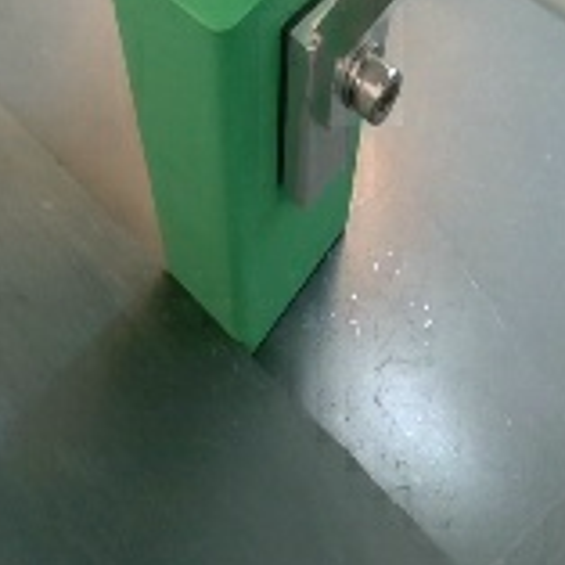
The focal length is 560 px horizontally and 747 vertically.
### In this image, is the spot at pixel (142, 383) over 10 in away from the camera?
No

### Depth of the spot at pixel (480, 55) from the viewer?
9.8 in

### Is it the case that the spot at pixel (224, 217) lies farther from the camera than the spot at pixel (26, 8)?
No

